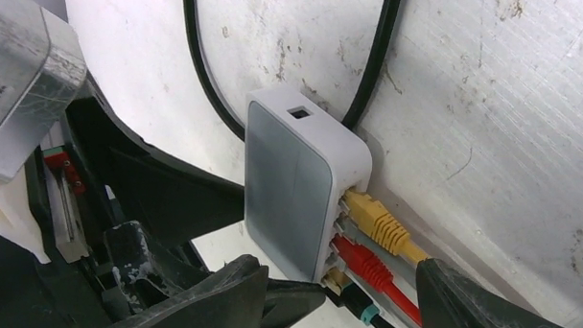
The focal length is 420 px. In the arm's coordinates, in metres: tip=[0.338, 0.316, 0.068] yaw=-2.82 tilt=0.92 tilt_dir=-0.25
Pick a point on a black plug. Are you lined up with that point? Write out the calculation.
Black plug: pixel (363, 313)
Spot straight below the gripper: (410, 229)
Gap right in the image ≈ -0.026 m
Gap up in the image ≈ -0.058 m
Image right, in the arm's axes = (cos(yaw), sin(yaw)) = (cos(-2.82), sin(-2.82)) = (-0.949, -0.316)
Image up, in the arm's axes = (-sin(yaw), cos(yaw)) = (0.316, -0.949)
Move = gap right × image right + gap up × image up = -0.026 × (-0.949, -0.316) + (-0.058) × (0.316, -0.949) = (0.006, 0.063) m
Target = tip + move = (0.338, 0.316) + (0.006, 0.063) = (0.344, 0.379) m
Distance to move = √(0.006² + 0.063²) = 0.063 m
Lined up (within 0.02 m)? 0.063 ≥ 0.02, so no
